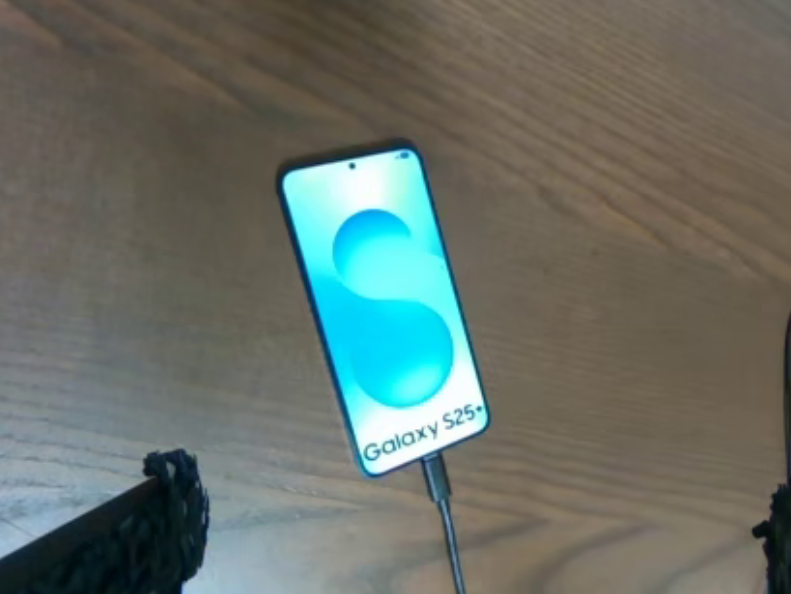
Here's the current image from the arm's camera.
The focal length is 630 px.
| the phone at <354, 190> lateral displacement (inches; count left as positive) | +2.5 |
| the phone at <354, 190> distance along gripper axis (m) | 0.228 |
